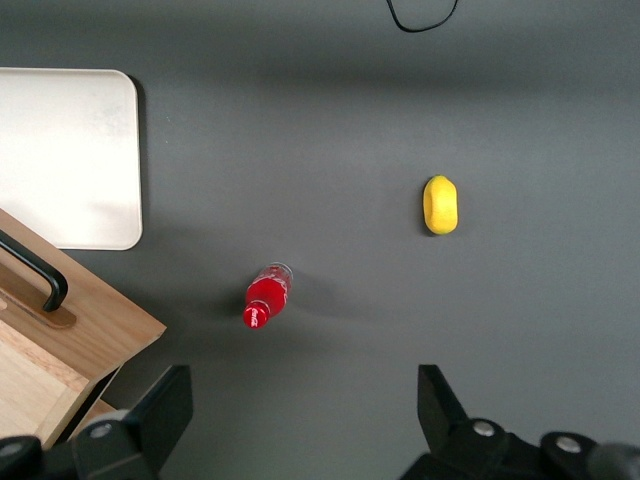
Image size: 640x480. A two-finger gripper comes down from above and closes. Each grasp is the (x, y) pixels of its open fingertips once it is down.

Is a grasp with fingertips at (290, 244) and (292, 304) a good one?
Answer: No

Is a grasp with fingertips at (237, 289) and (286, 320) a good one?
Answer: Yes

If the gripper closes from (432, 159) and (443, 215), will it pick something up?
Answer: No

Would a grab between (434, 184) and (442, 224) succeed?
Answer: No

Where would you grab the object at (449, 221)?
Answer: [[432, 234], [446, 175]]

